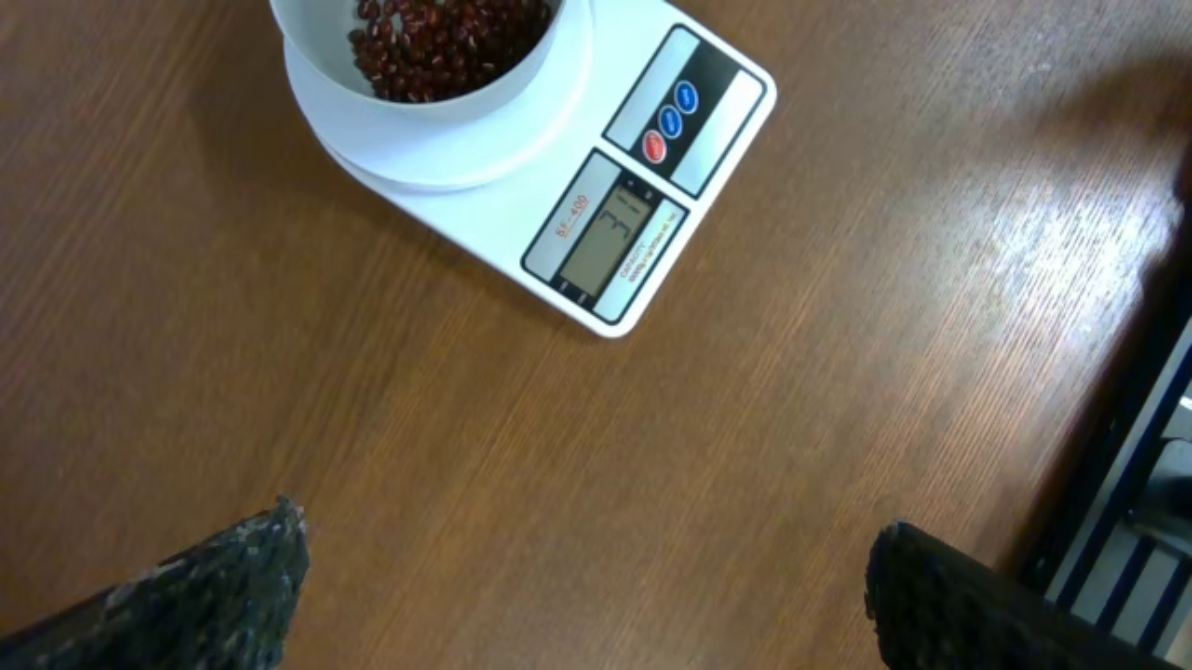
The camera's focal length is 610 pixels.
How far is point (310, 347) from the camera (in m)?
0.310
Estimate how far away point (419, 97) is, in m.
0.266
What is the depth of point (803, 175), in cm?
30.9
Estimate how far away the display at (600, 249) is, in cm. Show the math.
Real size ≈ 5.1 cm
Opposite edges: (577, 285), (635, 196)
Size in the image = √((635 − 577)² + (285 − 196)²) = 106 px
Depth = focal length × real size ÷ size in the image = 610 × 5.1 ÷ 106 = 29.3 cm
